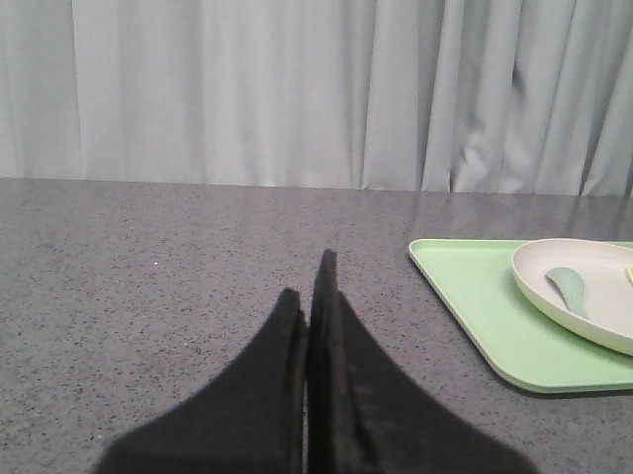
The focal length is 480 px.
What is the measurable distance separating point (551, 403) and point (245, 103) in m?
0.58

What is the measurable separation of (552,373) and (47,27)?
2.440ft

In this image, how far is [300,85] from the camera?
30.30 inches

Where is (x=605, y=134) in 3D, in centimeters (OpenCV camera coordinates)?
(52.3, -14.6, 88.6)

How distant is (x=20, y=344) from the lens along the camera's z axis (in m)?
0.39

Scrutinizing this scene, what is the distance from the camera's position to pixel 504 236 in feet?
2.28

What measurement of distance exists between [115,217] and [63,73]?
0.24 metres

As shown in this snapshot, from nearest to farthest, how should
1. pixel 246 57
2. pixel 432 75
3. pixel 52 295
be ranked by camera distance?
1. pixel 52 295
2. pixel 246 57
3. pixel 432 75

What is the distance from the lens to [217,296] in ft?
1.57

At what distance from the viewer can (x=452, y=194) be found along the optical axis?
86.9 centimetres

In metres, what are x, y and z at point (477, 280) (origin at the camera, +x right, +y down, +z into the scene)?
(0.181, 0.075, 0.552)

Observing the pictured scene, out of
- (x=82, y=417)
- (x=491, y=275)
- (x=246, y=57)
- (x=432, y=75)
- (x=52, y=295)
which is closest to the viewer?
(x=82, y=417)

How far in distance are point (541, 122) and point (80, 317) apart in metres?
0.78

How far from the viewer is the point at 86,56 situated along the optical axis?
70.1cm

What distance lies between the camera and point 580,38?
0.81m

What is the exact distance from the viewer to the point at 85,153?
0.75m

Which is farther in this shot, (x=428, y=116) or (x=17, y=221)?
(x=428, y=116)

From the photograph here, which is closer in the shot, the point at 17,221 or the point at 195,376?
the point at 195,376

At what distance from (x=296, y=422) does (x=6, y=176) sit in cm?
81.9

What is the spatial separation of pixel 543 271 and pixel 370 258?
0.662 feet

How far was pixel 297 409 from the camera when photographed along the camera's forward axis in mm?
86

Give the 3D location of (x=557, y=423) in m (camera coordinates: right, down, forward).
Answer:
(0.174, 0.151, 0.355)

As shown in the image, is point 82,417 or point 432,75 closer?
point 82,417
